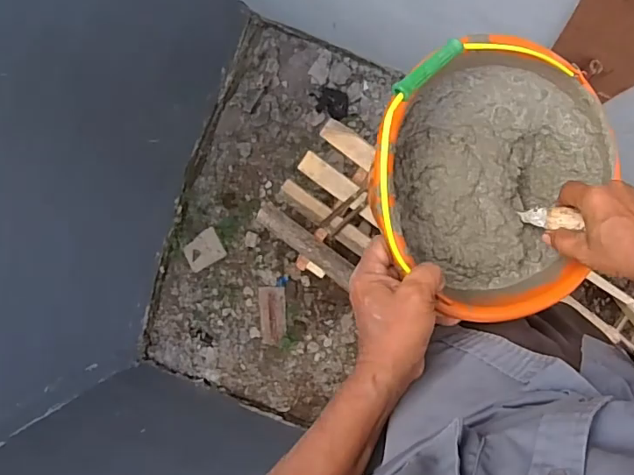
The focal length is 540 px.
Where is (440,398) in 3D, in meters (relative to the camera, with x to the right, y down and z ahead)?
(0.102, 0.139, 0.442)

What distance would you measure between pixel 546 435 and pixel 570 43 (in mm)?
894

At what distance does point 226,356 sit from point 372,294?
2.446 m

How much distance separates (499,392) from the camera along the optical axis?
0.416 meters

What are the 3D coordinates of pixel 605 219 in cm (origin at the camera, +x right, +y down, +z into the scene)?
(25.1, -1.7, 42.6)

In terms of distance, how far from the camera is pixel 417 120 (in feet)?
1.809

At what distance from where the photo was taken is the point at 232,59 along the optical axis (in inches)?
100.74

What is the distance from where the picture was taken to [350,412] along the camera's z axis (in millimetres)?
414

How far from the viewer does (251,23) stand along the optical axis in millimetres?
2550

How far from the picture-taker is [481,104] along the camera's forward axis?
0.551 meters

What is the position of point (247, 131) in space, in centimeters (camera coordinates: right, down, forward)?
(-35.8, -51.8, 265.0)

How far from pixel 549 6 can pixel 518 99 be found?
1.441 feet

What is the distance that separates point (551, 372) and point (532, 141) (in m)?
0.282

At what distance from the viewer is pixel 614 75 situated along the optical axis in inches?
38.53

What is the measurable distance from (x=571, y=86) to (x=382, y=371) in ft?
1.186

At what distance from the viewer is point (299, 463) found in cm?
40.0

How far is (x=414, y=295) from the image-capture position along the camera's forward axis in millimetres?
431

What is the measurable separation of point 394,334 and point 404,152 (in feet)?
0.674
